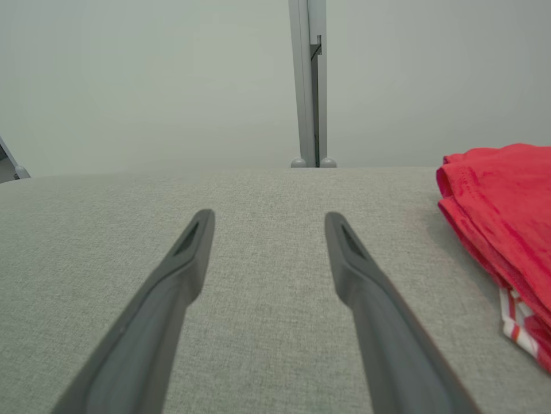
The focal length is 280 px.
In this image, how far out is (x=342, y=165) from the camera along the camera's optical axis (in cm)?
68.3

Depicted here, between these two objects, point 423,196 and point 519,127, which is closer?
point 423,196

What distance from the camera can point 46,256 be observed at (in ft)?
0.884

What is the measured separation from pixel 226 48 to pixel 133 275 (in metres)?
0.521

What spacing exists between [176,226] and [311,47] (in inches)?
18.50

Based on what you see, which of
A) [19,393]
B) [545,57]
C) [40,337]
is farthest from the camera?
[545,57]

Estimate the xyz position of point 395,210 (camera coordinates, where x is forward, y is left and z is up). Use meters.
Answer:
(0.275, -0.117, -0.004)

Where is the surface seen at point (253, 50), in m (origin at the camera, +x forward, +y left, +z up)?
(0.574, 0.045, 0.324)

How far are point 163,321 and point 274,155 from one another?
0.657m

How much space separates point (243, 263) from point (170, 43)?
0.573 meters

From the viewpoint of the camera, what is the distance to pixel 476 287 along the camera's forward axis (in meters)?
0.192

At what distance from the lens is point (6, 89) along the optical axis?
0.732 meters

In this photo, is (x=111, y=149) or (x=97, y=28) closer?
(x=97, y=28)

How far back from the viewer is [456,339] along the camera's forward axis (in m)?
0.164

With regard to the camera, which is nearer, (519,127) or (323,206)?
(323,206)

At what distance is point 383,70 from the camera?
0.546 metres

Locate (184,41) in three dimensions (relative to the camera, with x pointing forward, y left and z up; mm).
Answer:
(586, 194, 353)

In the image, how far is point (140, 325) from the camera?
62 millimetres

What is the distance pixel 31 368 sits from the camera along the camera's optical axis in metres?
0.177

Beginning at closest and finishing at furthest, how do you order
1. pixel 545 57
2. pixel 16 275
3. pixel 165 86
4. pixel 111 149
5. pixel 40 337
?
pixel 40 337 → pixel 16 275 → pixel 545 57 → pixel 165 86 → pixel 111 149

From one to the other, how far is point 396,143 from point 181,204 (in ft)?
1.642

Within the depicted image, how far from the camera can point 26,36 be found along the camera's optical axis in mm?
636

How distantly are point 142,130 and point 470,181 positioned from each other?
74.1 cm
